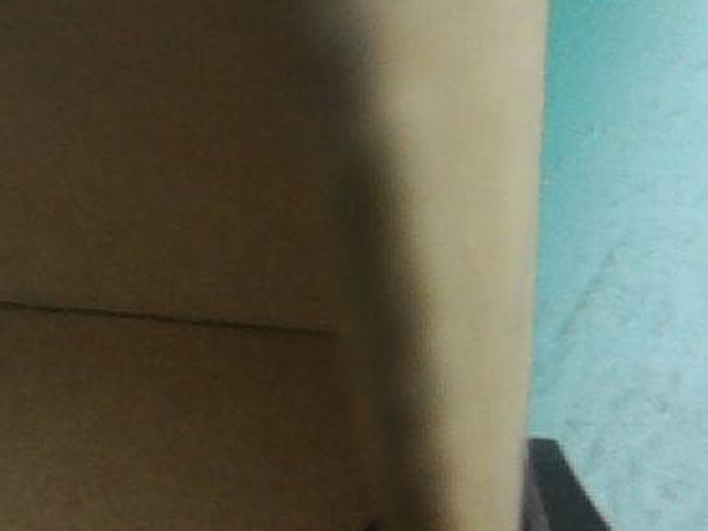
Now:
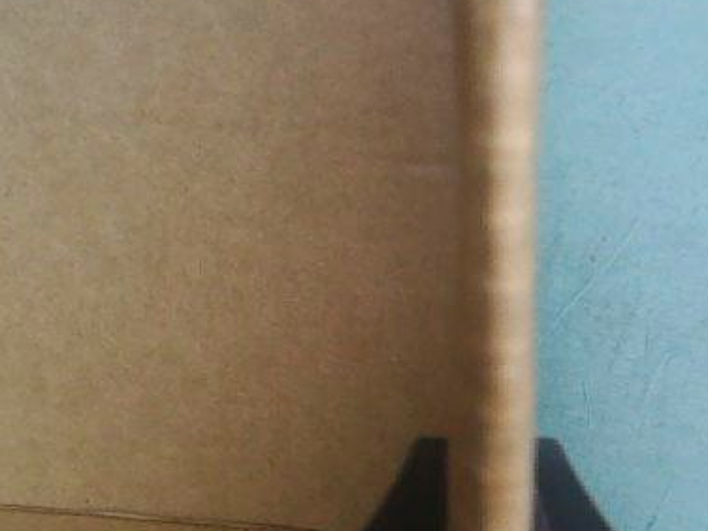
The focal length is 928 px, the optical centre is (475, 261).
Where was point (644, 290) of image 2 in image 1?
out of view
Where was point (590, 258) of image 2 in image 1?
out of view
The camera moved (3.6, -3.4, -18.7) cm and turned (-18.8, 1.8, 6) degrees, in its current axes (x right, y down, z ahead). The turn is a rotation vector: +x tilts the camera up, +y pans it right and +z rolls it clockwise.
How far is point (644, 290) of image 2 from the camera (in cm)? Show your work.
Same point in image 1: out of view, so can't triangulate
Depth by eye ≈ 37.9 cm
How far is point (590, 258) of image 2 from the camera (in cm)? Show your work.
Same point in image 1: out of view, so can't triangulate
Depth by eye ≈ 38.3 cm
